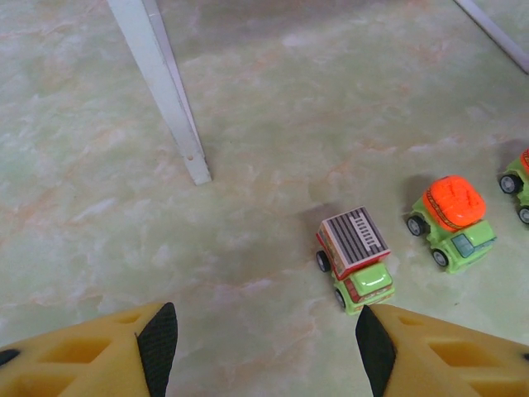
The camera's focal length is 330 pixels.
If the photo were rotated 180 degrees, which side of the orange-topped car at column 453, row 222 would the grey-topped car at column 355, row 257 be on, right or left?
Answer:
right
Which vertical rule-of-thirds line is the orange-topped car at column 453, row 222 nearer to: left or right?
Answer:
right
